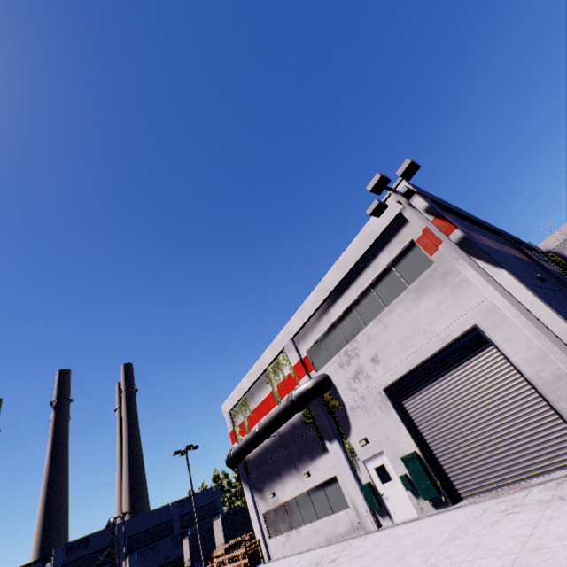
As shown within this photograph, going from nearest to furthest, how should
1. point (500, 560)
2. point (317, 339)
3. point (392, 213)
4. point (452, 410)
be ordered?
point (500, 560) < point (452, 410) < point (392, 213) < point (317, 339)

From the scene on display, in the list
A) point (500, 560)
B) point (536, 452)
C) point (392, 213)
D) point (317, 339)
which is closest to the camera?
point (500, 560)

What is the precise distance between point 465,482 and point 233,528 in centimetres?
2863

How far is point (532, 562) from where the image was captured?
15.7ft

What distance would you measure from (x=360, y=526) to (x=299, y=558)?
386 centimetres

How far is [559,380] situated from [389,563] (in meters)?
7.18

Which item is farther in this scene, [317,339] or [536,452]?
[317,339]

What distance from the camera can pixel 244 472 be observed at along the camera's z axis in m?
21.9

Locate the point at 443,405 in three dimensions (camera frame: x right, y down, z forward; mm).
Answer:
(6328, 4821, 11219)

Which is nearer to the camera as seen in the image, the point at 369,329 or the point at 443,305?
the point at 443,305

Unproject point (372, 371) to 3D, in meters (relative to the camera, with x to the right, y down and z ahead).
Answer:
(4.25, 4.21, 13.55)

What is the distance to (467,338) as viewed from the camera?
1073 centimetres

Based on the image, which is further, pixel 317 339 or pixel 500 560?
pixel 317 339

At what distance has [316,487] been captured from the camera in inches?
637

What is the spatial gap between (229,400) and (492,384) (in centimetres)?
1997

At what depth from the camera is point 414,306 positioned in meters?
12.1

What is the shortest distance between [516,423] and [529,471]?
142 cm

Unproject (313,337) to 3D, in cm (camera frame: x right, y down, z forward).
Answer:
(177, 326, 1695)

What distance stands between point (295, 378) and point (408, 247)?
1055 cm

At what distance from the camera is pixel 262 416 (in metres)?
20.7

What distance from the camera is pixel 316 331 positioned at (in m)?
16.7

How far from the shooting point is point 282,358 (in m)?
19.2

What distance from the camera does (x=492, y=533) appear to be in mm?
6508
